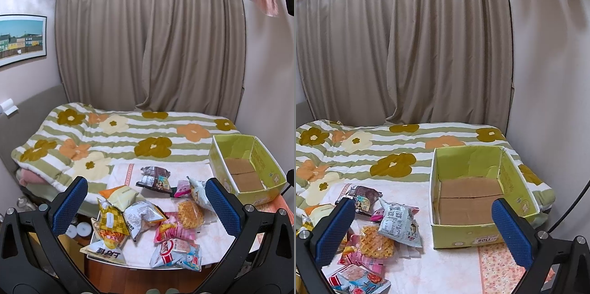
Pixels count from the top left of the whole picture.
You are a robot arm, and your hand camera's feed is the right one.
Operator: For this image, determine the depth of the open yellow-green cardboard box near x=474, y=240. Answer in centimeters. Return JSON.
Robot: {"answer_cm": 33.2}
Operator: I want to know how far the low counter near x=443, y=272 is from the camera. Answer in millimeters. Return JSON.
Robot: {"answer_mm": 305}
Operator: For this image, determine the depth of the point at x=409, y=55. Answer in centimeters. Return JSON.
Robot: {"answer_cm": 124.6}
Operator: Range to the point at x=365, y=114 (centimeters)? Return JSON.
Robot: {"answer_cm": 159.8}
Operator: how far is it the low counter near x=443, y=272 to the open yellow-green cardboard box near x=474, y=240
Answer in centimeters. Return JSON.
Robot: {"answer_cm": 11.1}
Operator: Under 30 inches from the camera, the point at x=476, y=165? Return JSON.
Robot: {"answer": true}
